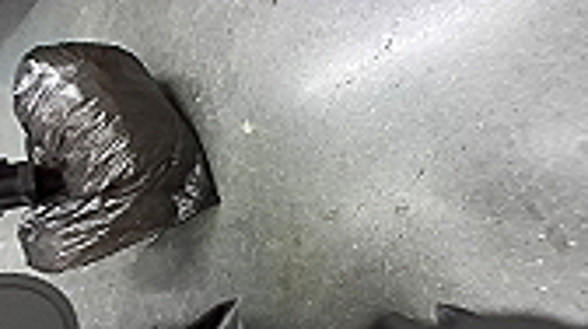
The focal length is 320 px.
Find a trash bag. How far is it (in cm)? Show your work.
Pixel: (99, 131)
Opposite edges: (61, 42), (128, 245)
Apparent span = √((128 − 61)² + (245 − 42)²) = 214 px
Actual span ≈ 27.6 cm
Distance from the camera = focal length × actual span ÷ apparent span = 320 × 27.6 ÷ 214 = 41.3 cm
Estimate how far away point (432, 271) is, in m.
0.322
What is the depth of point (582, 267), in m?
0.259
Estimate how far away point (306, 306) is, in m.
0.403
